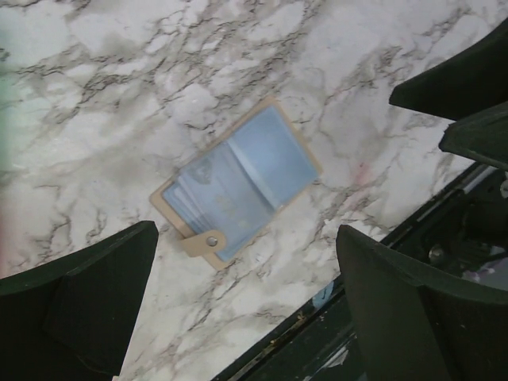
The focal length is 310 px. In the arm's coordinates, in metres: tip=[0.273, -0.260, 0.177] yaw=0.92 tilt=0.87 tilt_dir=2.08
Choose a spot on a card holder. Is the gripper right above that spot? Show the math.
Card holder: at (225, 196)
Where the gripper would land: (178, 200)
Error right in the image: about 0.045 m
Error up in the image: about 0.003 m
Image right, in the arm's axes = (cos(yaw), sin(yaw)) = (cos(0.92), sin(0.92)) = (0.606, 0.796)
Image up, in the arm's axes = (-sin(yaw), cos(yaw)) = (-0.796, 0.606)
Move = error right * image right + error up * image up = 0.045 * (0.606, 0.796) + 0.003 * (-0.796, 0.606) = (0.025, 0.038) m
New position = tip + move = (0.273, -0.260) + (0.025, 0.038) = (0.298, -0.222) m
Length of the move = sqrt(0.025^2 + 0.038^2) = 0.045 m
Lined up (within 0.02 m)? 0.045 >= 0.02, so no
